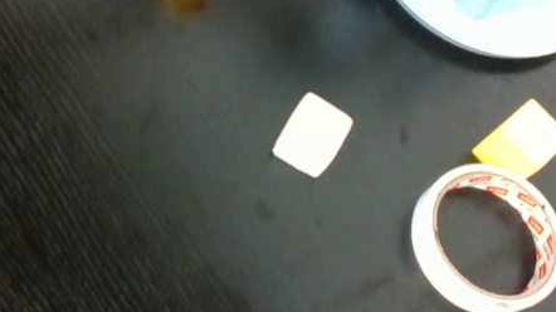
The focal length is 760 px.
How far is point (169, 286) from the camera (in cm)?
42.2
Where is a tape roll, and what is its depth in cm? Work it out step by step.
Pixel: (488, 179)
Edge pixels: (432, 185), (544, 297)
Size in pixels = sqrt((544 - 432)**2 + (297 - 185)**2) = 158 px
Actual size ~ 9.3 cm
Depth = focal length * actual size / size in pixels = 760 * 9.3 / 158 = 44.7 cm
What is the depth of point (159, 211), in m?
0.438
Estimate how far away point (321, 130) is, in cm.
45.9
